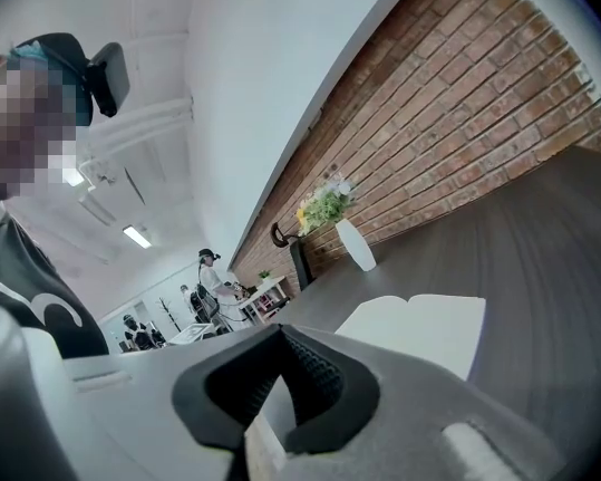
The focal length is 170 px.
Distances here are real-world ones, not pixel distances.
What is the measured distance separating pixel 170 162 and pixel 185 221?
2.082 meters

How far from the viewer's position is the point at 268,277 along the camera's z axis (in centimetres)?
198.1

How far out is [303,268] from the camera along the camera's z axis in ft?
3.210

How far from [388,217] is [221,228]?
2.337 m

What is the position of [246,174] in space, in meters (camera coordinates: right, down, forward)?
(-0.383, -0.485, 1.146)

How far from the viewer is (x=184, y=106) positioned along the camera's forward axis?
119.5 cm

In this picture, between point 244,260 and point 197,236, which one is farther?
point 197,236

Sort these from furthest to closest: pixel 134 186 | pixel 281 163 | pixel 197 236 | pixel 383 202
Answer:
pixel 197 236 → pixel 134 186 → pixel 281 163 → pixel 383 202

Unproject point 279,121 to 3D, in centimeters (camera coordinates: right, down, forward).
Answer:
(-9.0, -57.3, 70.9)

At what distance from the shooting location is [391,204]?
684 millimetres

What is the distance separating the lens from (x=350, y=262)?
2.656 feet

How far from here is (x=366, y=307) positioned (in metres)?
0.390

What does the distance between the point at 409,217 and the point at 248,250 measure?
7.028 feet

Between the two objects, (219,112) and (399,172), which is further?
(219,112)

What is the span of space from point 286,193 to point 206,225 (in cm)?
282.3

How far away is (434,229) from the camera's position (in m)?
0.508

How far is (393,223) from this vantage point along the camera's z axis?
72.0cm

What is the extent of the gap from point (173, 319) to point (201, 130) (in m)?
4.131

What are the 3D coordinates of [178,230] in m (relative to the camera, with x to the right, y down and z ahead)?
(-3.280, -0.295, 3.884)

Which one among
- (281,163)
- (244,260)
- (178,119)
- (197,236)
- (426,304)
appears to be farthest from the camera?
(197,236)

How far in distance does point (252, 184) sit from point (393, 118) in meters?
0.945

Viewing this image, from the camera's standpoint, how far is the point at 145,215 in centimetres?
249.6
